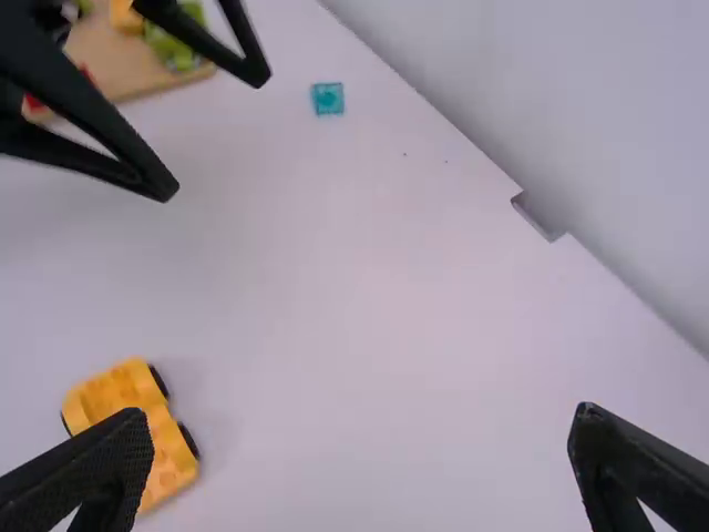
(1) How far back from the lens is point (178, 493)?
(A) 48.2 cm
(B) 28.4 cm
(C) 81.7 cm
Solution: B
(2) How far back from the lens is point (656, 453)?
(A) 0.9 cm
(B) 1.8 cm
(C) 6.8 cm
(D) 3.5 cm
Solution: C
(3) How far back from the lens is the teal block located at (328, 100)?
(A) 12.2 cm
(B) 19.4 cm
(C) 49.4 cm
(D) 31.0 cm
Solution: C
(4) How far back from the lens is point (229, 509)?
(A) 28.4 cm
(B) 41.8 cm
Solution: A
(5) How far back from the lens is point (670, 491)?
(A) 1.3 cm
(B) 0.6 cm
(C) 2.9 cm
(D) 6.4 cm
Solution: D
